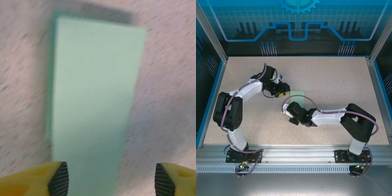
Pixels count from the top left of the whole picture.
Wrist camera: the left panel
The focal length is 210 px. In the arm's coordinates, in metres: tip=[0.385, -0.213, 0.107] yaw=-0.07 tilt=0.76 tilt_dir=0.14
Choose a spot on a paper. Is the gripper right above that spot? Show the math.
Paper: at (93, 104)
Spot straight below the gripper: (25, 108)
Offset right in the picture ~ 0.058 m
Offset up in the picture ~ -0.010 m
Picture right, in the arm's axes = (cos(yaw), sin(yaw)) = (cos(-0.07), sin(-0.07)) = (0.998, -0.070)
Picture up, in the arm's axes = (-sin(yaw), cos(yaw)) = (0.070, 0.998)
Move = offset right * picture right + offset up * picture up = 0.058 * (0.998, -0.070) + (-0.010) * (0.070, 0.998) = (0.057, -0.014) m
New position = tip + move = (0.385, -0.213) + (0.057, -0.014) = (0.442, -0.227) m
Length of the move = sqrt(0.057**2 + (-0.014)**2) = 0.059 m
Lined up (within 0.02 m)? 0.059 >= 0.02, so no
